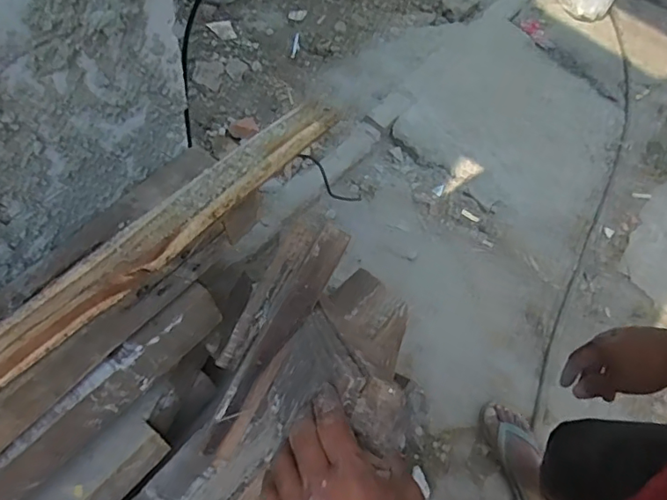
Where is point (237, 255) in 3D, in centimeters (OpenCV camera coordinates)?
(-26.0, 1.5, 144.9)

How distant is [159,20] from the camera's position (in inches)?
24.24

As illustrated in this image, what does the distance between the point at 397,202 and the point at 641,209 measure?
2.625 ft

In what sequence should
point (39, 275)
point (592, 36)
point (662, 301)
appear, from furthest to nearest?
point (592, 36) → point (662, 301) → point (39, 275)

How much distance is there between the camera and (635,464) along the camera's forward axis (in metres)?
0.697

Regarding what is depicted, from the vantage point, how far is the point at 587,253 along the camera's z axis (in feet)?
5.463

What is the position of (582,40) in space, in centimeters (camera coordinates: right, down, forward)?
(93.3, -78.8, 201.8)

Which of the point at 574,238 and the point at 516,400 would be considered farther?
the point at 574,238

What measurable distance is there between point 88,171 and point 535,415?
124.9cm

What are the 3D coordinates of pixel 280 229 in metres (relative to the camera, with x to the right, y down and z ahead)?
(-0.151, -0.059, 1.528)

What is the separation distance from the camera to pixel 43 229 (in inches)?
27.46

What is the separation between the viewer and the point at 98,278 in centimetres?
62.6

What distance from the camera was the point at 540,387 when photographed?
1.459 meters

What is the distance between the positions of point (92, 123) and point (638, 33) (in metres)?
2.067

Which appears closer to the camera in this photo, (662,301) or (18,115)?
(18,115)

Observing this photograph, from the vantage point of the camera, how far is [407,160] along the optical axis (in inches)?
68.32

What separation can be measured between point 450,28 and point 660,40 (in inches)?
30.85

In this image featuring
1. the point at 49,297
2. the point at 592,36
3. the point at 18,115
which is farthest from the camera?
the point at 592,36

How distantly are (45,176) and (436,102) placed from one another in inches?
53.99

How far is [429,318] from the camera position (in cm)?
153.4

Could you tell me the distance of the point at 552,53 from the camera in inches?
76.47

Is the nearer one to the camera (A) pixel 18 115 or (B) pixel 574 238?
(A) pixel 18 115

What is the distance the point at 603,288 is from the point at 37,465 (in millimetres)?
1523
